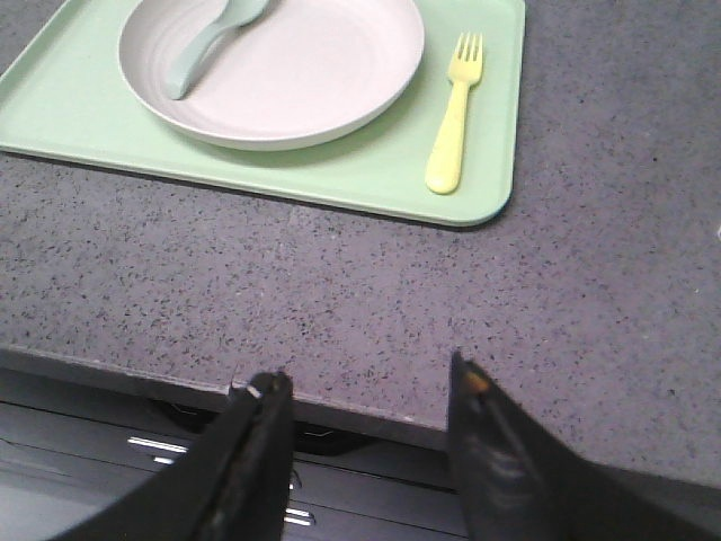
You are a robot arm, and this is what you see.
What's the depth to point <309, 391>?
about 29.5 centimeters
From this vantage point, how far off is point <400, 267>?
about 33.7 centimeters
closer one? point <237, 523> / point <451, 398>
point <237, 523>
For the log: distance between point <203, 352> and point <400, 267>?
about 12.4 centimeters
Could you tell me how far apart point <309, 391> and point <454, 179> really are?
about 16.7 centimeters
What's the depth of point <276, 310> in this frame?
about 32.1 centimeters
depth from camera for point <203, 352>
about 30.7 centimeters
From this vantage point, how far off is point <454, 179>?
about 36.5 centimeters
